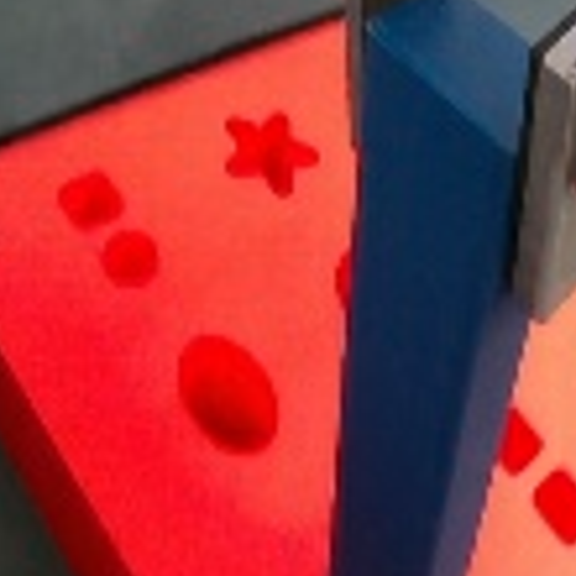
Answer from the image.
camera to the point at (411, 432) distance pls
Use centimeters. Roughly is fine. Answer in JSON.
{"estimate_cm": 16}

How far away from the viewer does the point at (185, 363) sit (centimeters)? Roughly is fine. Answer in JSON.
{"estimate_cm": 27}

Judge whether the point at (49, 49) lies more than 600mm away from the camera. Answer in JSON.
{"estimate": false}

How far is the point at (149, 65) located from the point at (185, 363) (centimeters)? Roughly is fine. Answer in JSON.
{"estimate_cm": 18}

